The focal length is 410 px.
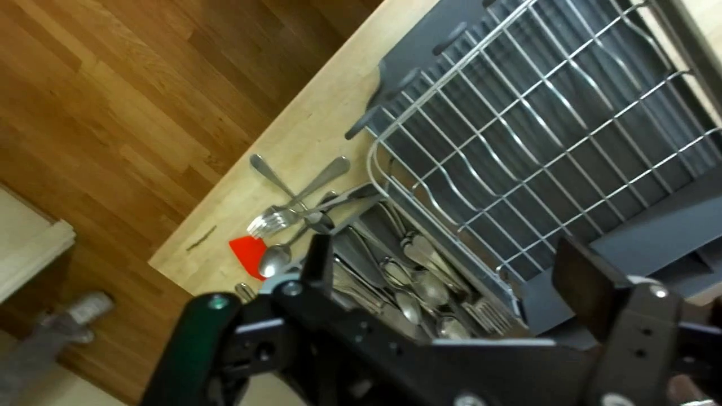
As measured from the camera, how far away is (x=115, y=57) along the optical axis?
1.486 metres

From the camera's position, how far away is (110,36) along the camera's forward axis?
1452mm

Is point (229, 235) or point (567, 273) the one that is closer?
point (567, 273)

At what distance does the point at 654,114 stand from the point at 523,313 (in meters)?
0.288

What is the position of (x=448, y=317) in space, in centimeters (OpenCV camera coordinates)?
(13.5, 17.9, 65.8)

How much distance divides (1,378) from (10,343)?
597 mm

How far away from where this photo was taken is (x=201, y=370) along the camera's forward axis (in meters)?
0.084

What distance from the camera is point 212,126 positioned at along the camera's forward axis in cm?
156.9

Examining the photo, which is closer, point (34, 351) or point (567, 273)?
point (567, 273)

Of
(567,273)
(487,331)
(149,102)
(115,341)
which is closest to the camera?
(567,273)

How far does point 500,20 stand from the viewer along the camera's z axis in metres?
0.444

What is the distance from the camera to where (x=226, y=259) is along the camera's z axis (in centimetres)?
69.6

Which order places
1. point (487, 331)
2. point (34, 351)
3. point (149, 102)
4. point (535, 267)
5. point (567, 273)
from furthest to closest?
point (34, 351) → point (149, 102) → point (487, 331) → point (535, 267) → point (567, 273)

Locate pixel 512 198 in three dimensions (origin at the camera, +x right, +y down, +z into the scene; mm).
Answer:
(194, -8, 542)

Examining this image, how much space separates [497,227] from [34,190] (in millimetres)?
2078

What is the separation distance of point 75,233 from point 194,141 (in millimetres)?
840

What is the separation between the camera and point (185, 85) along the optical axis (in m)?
1.505

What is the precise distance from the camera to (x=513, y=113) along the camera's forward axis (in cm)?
49.8

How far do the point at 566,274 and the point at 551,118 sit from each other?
1.299 ft

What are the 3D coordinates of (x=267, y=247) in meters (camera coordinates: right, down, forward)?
(-0.156, 0.070, 0.671)

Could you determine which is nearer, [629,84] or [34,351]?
[629,84]

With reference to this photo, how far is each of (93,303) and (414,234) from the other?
80.96 inches

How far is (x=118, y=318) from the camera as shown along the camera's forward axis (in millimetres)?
2184
